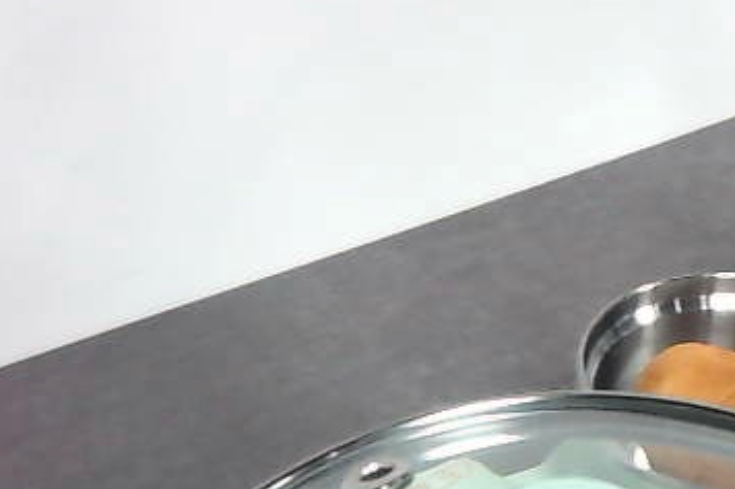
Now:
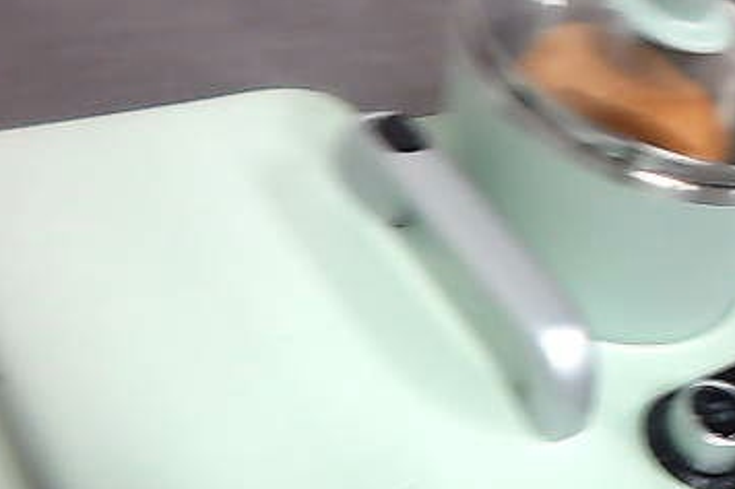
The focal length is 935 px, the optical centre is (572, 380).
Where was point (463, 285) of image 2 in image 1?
out of view
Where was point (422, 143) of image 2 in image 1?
out of view
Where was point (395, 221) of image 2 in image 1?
out of view
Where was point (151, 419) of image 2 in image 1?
out of view
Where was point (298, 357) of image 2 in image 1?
out of view
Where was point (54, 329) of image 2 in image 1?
out of view
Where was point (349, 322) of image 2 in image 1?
out of view
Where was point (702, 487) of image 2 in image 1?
out of view
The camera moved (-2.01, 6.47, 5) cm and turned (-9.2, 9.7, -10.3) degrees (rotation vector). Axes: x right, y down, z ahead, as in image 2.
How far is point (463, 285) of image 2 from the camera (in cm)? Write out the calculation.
Same point in image 1: out of view, so can't triangulate
Estimated depth: about 32.1 cm
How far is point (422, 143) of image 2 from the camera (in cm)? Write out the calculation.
Same point in image 1: out of view, so can't triangulate
Estimated depth: about 33.8 cm
